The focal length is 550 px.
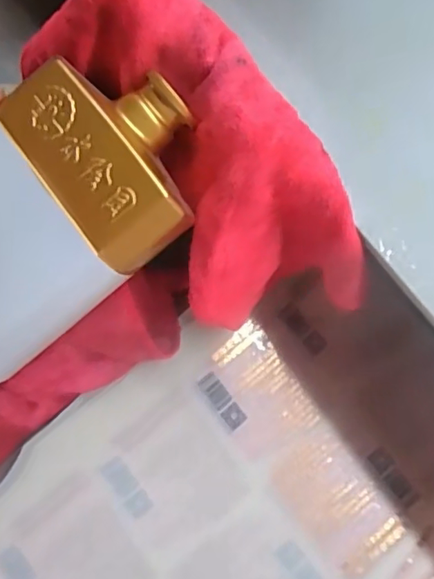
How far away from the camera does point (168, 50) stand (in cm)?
27.0

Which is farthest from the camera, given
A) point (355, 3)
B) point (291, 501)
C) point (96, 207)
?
point (291, 501)

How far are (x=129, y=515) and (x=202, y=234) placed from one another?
0.588ft

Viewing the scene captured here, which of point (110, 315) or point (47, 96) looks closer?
point (47, 96)

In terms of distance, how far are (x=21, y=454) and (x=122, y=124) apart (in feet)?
0.67

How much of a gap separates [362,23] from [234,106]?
125mm

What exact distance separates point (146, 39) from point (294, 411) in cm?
24.8

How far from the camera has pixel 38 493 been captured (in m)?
0.34

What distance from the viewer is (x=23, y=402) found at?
0.32 meters

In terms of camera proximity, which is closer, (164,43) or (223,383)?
(164,43)

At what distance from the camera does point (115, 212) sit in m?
0.26

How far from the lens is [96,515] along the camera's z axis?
0.35 m

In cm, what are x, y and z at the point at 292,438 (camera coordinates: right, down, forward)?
(4.6, 9.2, 37.5)

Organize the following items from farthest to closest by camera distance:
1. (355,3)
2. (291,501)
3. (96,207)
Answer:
(291,501) > (355,3) > (96,207)

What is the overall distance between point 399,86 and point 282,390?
0.20m

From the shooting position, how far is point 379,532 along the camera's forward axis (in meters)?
0.37

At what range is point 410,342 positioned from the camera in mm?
388

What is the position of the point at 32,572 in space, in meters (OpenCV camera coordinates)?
(-0.108, 0.160, 0.337)

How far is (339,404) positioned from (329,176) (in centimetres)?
17.3

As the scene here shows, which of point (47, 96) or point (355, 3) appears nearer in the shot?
point (47, 96)

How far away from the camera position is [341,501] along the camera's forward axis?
0.37 m

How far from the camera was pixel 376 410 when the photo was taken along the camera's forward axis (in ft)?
1.25

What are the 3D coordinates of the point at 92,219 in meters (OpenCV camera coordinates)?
(-0.060, -0.034, 0.258)
